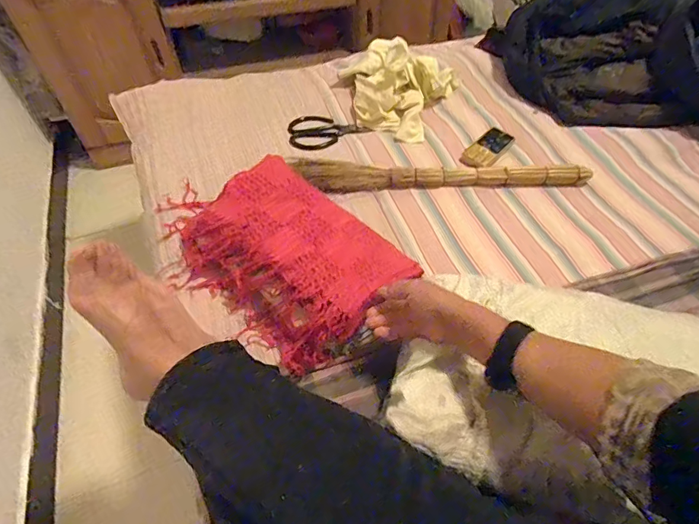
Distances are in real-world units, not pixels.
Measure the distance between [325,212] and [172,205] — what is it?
302mm

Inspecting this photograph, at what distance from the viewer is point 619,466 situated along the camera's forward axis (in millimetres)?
346

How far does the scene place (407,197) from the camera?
0.808 m

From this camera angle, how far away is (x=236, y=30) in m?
1.491

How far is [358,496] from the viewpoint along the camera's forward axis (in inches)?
18.41

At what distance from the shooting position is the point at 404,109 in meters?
0.933

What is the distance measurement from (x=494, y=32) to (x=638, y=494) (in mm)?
1032

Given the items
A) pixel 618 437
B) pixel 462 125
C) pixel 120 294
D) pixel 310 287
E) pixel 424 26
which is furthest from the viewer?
pixel 424 26

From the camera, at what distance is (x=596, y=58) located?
91.0 centimetres

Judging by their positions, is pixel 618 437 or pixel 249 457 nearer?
pixel 618 437

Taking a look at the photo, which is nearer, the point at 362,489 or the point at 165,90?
the point at 362,489

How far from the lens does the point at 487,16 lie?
1650 millimetres

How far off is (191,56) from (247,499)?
4.707 ft

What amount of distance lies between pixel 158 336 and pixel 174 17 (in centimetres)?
121.4

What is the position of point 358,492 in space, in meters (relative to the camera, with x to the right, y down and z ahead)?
(0.011, 0.239, 0.469)

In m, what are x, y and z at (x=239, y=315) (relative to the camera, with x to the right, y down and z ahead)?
(-0.169, 0.083, 0.710)

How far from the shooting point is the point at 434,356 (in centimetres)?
51.7

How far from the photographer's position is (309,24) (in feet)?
4.914

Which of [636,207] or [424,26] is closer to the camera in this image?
[636,207]

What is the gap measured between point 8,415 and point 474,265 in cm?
96.4

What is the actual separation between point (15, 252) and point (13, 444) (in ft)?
1.839

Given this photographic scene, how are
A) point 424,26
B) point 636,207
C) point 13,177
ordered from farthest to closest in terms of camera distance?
point 424,26 > point 13,177 > point 636,207

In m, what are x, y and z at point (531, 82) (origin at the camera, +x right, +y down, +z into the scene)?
(0.408, -0.402, 0.984)
